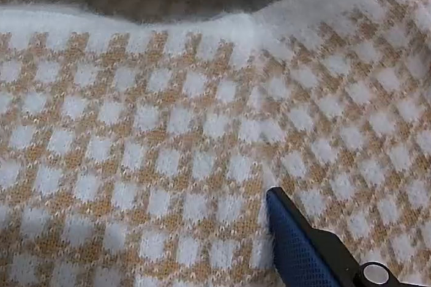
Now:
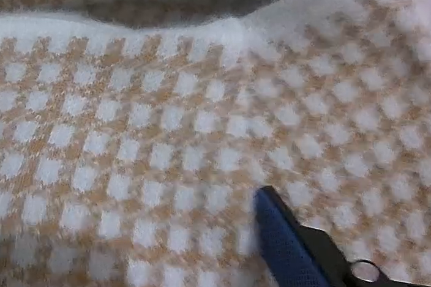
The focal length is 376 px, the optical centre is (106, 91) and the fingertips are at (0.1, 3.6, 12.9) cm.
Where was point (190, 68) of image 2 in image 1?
[199, 67]
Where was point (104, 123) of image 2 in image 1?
[107, 126]
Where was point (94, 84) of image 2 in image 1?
[95, 85]
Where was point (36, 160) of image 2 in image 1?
[34, 169]
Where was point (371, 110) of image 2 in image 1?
[387, 113]
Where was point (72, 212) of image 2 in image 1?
[74, 224]
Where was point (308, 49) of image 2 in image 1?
[322, 48]
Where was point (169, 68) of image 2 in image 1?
[176, 67]
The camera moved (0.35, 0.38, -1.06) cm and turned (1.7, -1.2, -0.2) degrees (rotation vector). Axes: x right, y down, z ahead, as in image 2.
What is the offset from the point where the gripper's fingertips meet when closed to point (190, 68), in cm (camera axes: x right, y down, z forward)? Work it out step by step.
Match in image 1: (199, 67)
Lens distortion: small
With the camera's turn undone = (199, 67) rotated by (-1.7, 1.2, 0.2) degrees = (207, 78)
Parallax in x = 207 - 190 = 17 px
Pixels from centre = 207 - 106 = 101 px
Depth = (focal length · move right - pixels from centre · move ahead) / parallax = (376 · 0.35 - 101 · (-1.06)) / 17 = (131.6 - (-107.06)) / 17 = 238.66 / 17 = 14.0 cm
Right of the camera = (x - centre x) · depth / focal length = (190 - 106) · 14.0 / 376 = 3.1 cm
Down from the camera = (y - centre y) · depth / focal length = (68 - 91) · 14.0 / 376 = -0.9 cm
From the fingertips = (right, down, depth) - fingertips = (3.1, -0.9, 14.0) - (0.1, 3.6, 12.9) = (3.0, -4.5, 1.1) cm
Between the fingers? no
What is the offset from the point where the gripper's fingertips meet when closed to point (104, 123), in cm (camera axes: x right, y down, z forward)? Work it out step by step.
Match in image 1: (107, 126)
Lens distortion: small
With the camera's turn undone = (107, 126) rotated by (-1.7, 1.2, 0.2) degrees = (115, 137)
Parallax in y = 137 - 123 = 14 px
Pixels from centre = 137 - 91 = 46 px
Depth = (focal length · move down - pixels from centre · move ahead) / parallax = (376 · 0.38 - 46 · (-1.06)) / 14 = (142.88 - (-48.76)) / 14 = 191.64 / 14 = 13.7 cm
Right of the camera = (x - centre x) · depth / focal length = (104 - 106) · 13.7 / 376 = -0.1 cm
Down from the camera = (y - centre y) · depth / focal length = (123 - 91) · 13.7 / 376 = 1.2 cm
From the fingertips = (right, down, depth) - fingertips = (-0.1, 1.2, 13.7) - (0.1, 3.6, 12.9) = (-0.2, -2.4, 0.8) cm
Between the fingers? no
